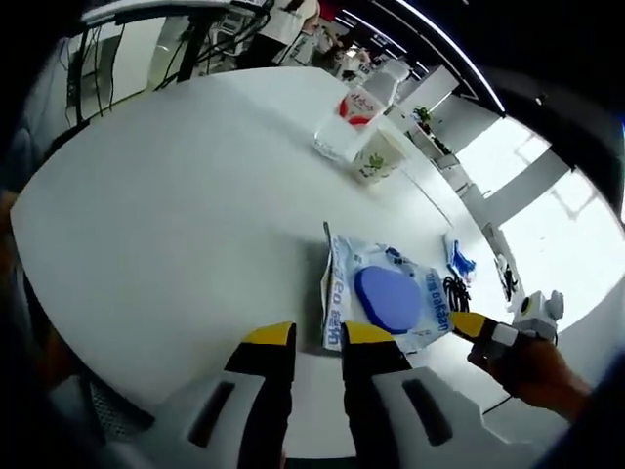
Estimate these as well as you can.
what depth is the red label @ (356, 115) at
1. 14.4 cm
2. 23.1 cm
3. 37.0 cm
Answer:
2
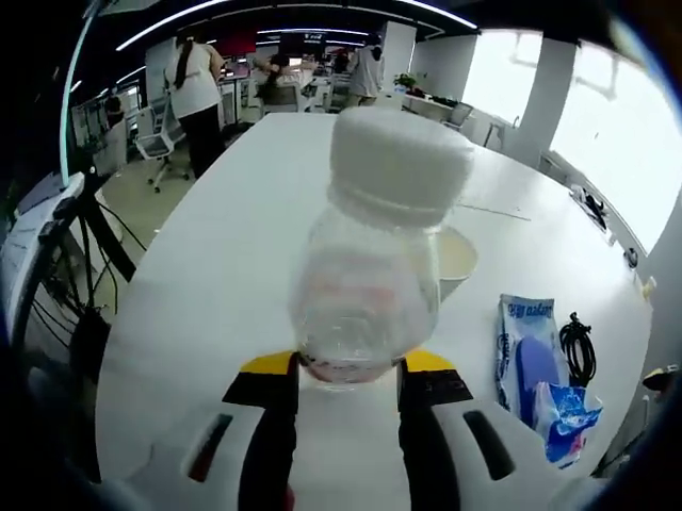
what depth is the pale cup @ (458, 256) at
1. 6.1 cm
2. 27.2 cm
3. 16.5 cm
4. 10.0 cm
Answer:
3
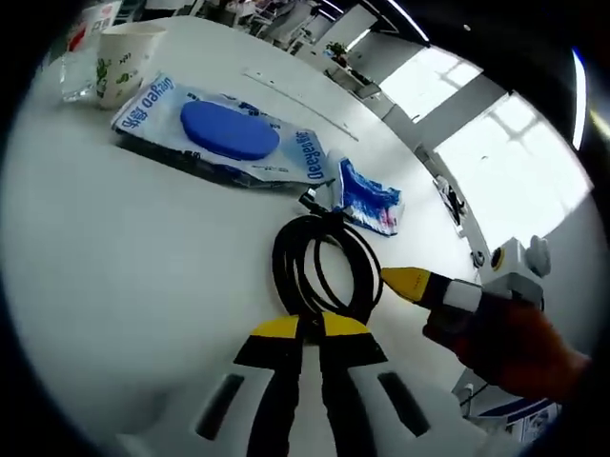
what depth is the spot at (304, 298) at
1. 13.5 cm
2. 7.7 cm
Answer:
1
